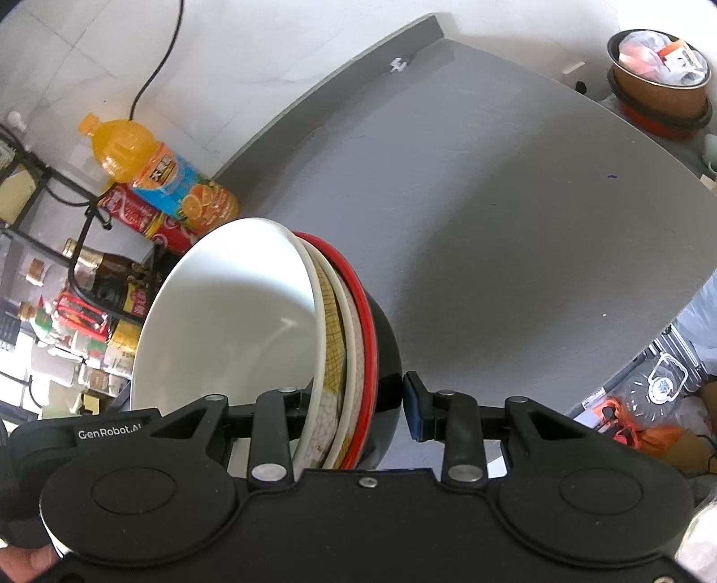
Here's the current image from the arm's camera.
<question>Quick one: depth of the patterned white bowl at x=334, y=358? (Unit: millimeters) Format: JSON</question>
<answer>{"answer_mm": 100}</answer>
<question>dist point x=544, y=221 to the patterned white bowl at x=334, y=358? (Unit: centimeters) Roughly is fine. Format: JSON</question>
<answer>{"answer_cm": 21}</answer>
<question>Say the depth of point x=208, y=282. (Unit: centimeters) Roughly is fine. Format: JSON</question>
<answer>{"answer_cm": 17}</answer>
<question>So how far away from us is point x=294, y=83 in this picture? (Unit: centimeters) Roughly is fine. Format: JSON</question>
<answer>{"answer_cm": 40}</answer>
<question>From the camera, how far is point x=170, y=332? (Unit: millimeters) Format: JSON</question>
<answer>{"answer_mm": 167}</answer>
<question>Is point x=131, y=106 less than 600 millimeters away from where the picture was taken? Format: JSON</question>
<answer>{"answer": true}</answer>
